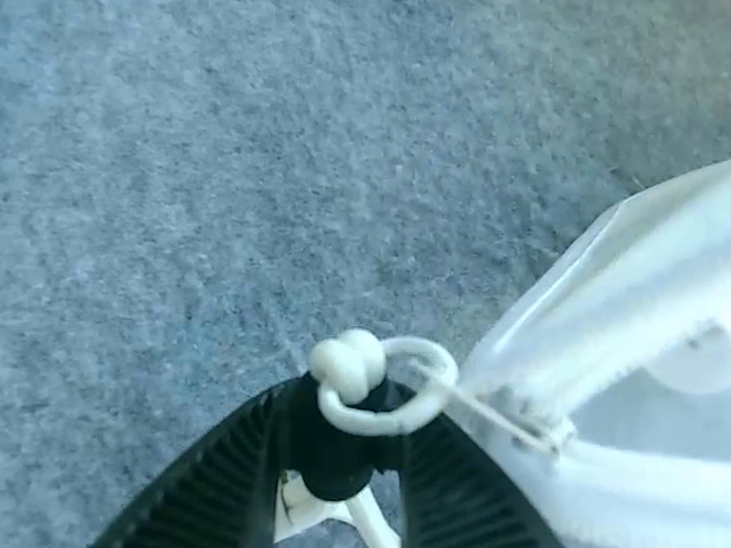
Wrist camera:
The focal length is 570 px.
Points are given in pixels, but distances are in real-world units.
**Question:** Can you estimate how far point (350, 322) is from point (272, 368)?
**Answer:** about 0.030 m

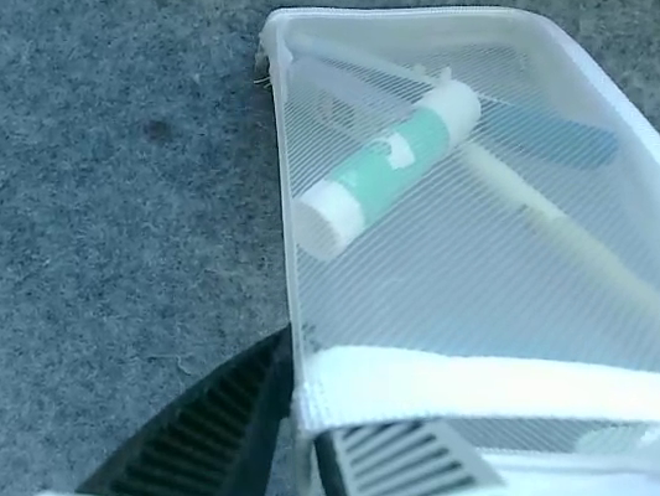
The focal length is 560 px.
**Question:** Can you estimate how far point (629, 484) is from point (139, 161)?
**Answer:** about 0.224 m

